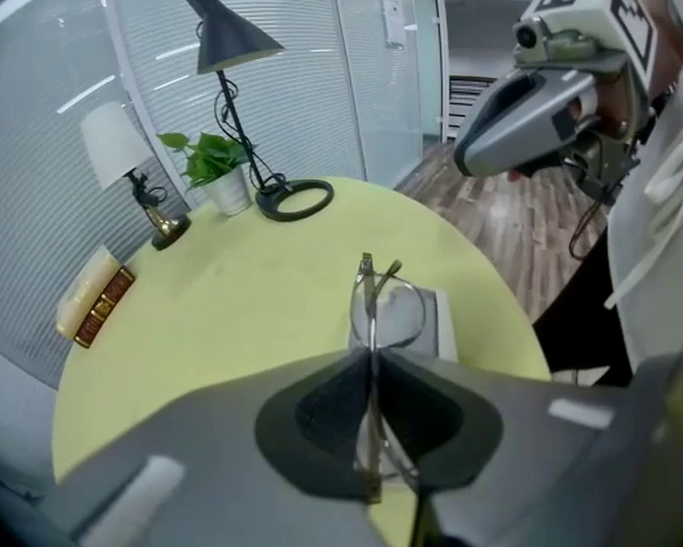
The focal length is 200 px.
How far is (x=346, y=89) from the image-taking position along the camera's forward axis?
0.895 metres

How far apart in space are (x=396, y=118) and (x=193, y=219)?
162.4 cm

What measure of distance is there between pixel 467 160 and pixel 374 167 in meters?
1.464

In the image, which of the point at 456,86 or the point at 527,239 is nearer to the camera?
the point at 527,239

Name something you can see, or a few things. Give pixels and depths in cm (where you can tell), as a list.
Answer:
- pale grey case [441, 324]: 17.3 cm
- glasses [382, 308]

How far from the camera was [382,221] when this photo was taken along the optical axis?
0.304m

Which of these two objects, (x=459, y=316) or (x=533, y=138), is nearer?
(x=533, y=138)

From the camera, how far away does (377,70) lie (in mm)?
924

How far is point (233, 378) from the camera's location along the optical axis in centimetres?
19.9

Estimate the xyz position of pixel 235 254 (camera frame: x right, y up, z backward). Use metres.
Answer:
(-0.189, 0.031, -0.339)

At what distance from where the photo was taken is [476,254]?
0.222 m

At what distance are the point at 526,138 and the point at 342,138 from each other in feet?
4.131

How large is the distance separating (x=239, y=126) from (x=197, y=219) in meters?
0.303

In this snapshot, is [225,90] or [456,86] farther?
[456,86]

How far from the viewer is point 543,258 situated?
87.5 centimetres

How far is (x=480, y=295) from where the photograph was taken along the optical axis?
18.9 centimetres

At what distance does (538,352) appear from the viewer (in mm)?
135

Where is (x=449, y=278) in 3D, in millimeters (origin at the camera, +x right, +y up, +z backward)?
(125, -8, -212)
